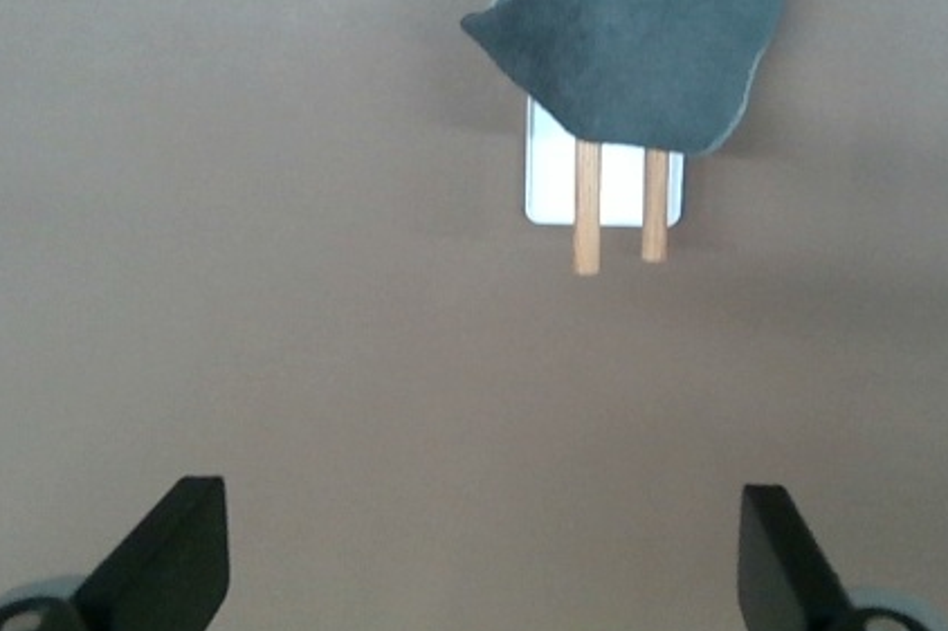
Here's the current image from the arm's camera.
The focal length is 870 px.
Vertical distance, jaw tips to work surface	45 centimetres.
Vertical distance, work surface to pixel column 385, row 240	0 centimetres.
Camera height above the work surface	60 centimetres.
